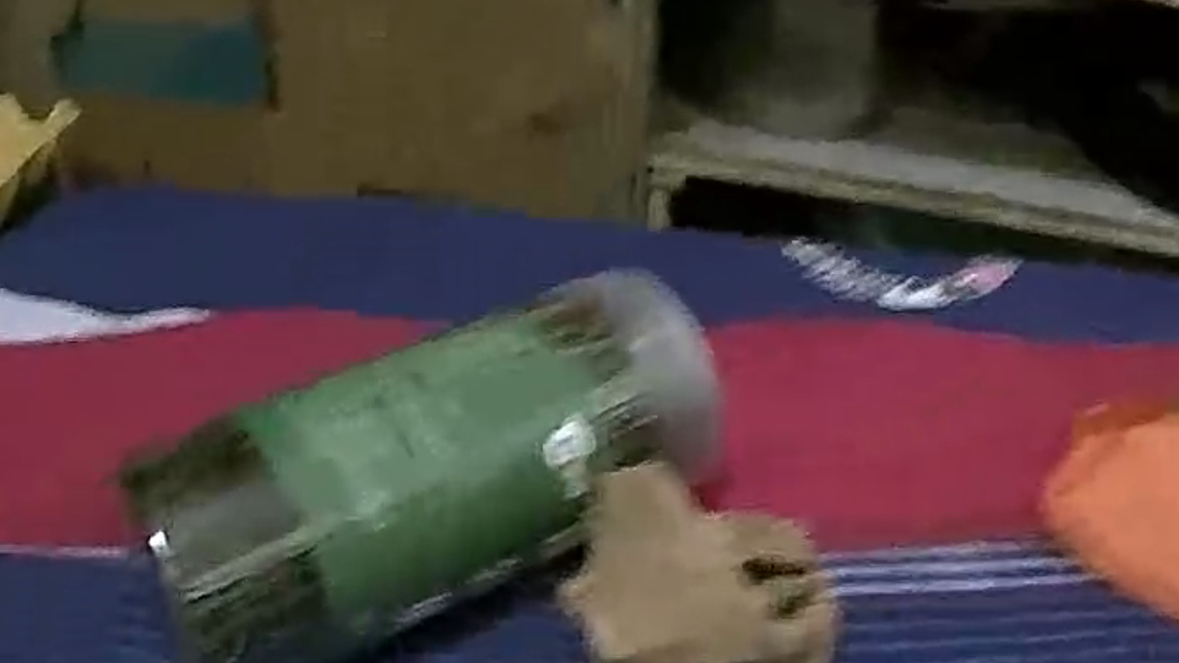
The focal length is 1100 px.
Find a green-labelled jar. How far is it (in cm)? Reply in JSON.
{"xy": [322, 518], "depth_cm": 20.3}
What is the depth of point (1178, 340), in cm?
32.3
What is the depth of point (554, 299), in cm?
25.3
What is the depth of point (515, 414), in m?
0.227
